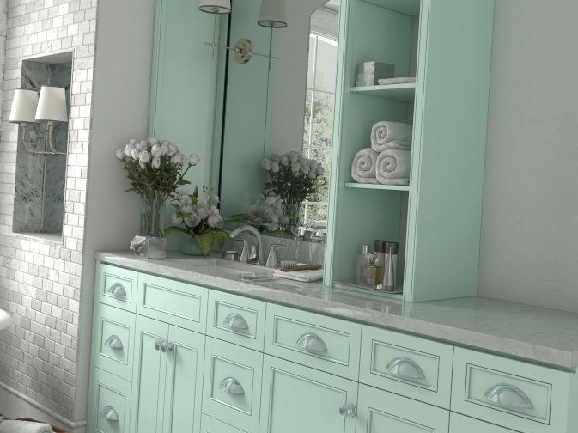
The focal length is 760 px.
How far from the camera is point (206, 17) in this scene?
4550 millimetres

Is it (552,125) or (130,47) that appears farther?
(130,47)

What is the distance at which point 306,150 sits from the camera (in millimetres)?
4054

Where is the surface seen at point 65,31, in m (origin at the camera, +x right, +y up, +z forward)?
(-1.28, 1.07, 4.41)

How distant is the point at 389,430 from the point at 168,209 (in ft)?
7.30

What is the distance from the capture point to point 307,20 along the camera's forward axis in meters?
4.06

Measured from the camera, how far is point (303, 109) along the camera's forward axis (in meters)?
4.07

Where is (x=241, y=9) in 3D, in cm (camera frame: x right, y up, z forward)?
(-28, 123, 448)

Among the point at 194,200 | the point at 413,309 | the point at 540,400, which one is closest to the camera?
the point at 540,400

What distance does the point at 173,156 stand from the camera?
13.5 ft

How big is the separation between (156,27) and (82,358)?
190cm

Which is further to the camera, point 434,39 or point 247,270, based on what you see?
point 247,270

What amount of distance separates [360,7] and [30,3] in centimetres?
246

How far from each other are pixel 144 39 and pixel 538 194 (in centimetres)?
243

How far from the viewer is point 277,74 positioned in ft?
13.9

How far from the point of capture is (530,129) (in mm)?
3067

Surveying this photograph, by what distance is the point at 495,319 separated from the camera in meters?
2.67

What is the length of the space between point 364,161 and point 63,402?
2.30 m

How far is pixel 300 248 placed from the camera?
4.05 meters

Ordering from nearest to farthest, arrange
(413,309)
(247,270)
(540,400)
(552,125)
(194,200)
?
1. (540,400)
2. (413,309)
3. (552,125)
4. (247,270)
5. (194,200)

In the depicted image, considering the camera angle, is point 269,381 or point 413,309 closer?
point 413,309

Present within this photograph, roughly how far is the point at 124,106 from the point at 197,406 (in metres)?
1.75

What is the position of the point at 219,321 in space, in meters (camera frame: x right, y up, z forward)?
(-0.31, -0.47, 3.41)
